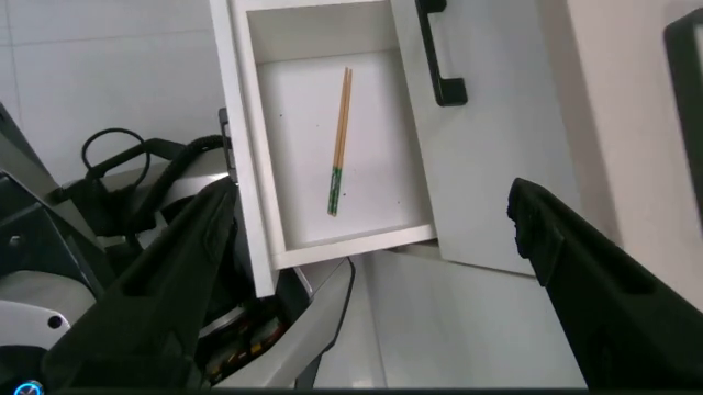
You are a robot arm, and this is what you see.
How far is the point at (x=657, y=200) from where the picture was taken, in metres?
It's 0.152 m away.

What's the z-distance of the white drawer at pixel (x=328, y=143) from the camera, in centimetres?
Somewhere near 55.3 cm.

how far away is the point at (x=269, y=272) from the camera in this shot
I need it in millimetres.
367 mm or so.

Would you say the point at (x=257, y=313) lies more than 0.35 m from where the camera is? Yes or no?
yes

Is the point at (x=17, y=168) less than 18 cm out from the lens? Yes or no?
no

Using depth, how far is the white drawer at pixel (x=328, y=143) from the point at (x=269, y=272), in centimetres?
Somewhere around 25.1 cm.

